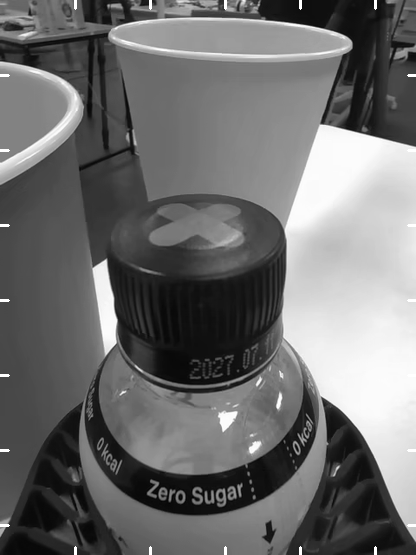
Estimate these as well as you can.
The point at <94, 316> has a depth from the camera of 20.0 centimeters.
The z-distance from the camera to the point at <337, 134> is 76.5 centimeters.
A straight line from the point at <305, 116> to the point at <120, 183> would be 210.2 centimeters long.
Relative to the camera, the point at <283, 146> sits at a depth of 28.9 centimeters.
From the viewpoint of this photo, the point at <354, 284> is 40.3 centimeters away.
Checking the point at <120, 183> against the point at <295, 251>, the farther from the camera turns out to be the point at <120, 183>.
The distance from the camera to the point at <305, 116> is 27.8 centimeters.
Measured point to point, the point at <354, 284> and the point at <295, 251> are 8.4 centimeters apart.
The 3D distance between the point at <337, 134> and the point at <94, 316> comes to 75.6 centimeters.
